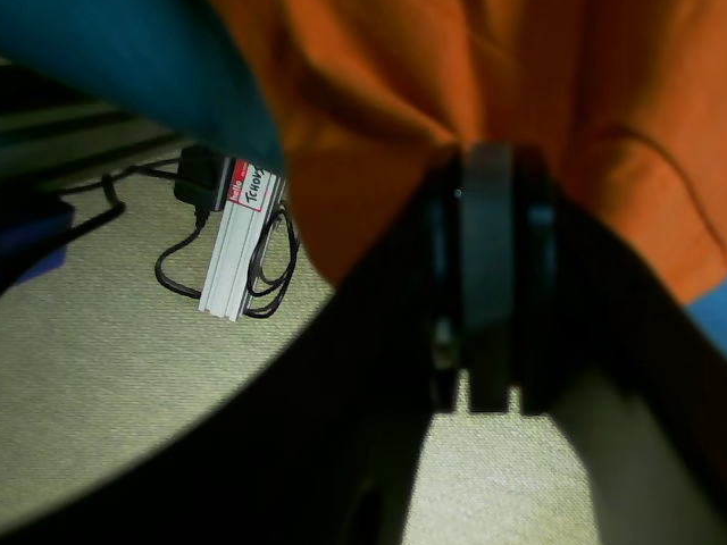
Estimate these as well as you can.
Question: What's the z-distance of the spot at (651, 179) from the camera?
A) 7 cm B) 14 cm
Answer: B

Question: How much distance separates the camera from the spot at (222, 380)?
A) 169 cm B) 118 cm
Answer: B

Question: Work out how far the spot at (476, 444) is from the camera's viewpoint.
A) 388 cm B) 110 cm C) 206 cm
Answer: B

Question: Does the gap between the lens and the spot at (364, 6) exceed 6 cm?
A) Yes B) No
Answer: A

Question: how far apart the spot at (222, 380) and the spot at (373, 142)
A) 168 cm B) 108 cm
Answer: B

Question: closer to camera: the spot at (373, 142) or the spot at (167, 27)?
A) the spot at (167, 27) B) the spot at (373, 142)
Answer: B

